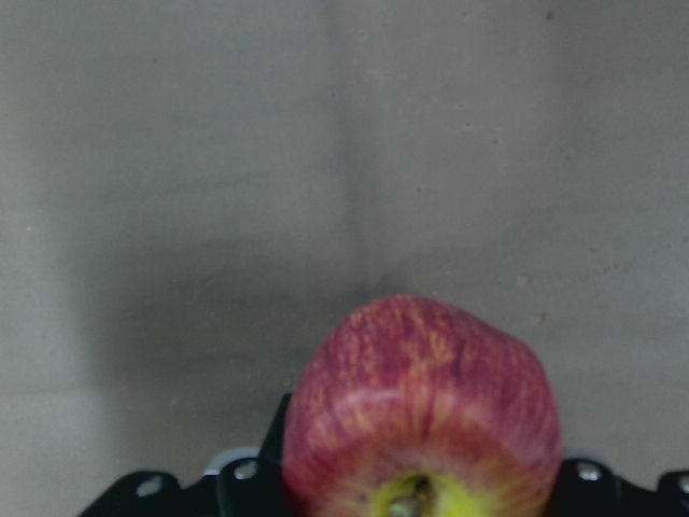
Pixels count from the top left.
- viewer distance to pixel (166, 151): 6in
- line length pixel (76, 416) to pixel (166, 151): 4in
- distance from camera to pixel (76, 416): 7in
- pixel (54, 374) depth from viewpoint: 7in
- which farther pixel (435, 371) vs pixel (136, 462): Pixel (136, 462)
